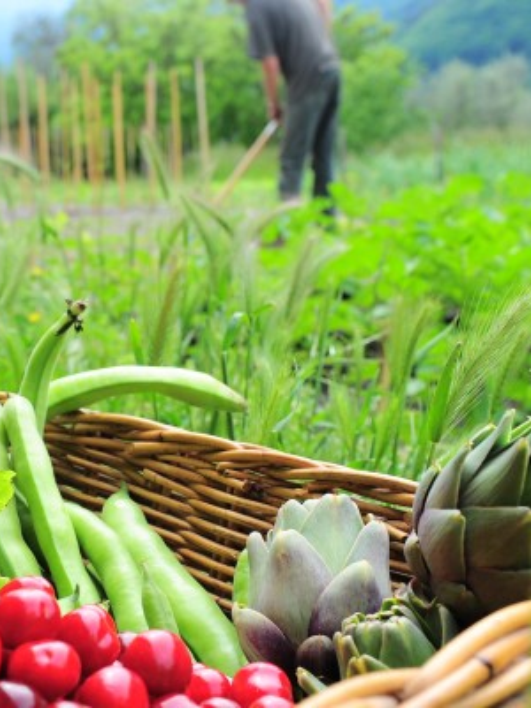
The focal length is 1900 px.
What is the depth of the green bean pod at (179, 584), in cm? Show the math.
Edges: (107, 498), (238, 670)
Physical size: about 9.4 cm
Size in pixels = sqrt((238 - 107)^2 + (670 - 498)^2) = 216 px
Depth = focal length * physical size / size in pixels = 1900 * 9.4 / 216 = 82.7 cm
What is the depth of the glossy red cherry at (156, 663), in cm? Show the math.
Edges: (119, 661), (193, 661)
Physical size: about 2.7 cm
Size in pixels = 193 - 119 = 74 px
Depth = focal length * physical size / size in pixels = 1900 * 2.7 / 74 = 69.3 cm
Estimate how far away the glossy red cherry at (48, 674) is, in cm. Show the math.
Edges: (5, 670), (81, 670)
Physical size: about 2.6 cm
Size in pixels = 81 - 5 = 76 px
Depth = focal length * physical size / size in pixels = 1900 * 2.6 / 76 = 65.0 cm
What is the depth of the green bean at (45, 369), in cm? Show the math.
Edges: (84, 300), (36, 421)
Physical size: about 6.1 cm
Size in pixels = sqrt((84 - 36)^2 + (421 - 300)^2) = 130 px
Depth = focal length * physical size / size in pixels = 1900 * 6.1 / 130 = 89.2 cm
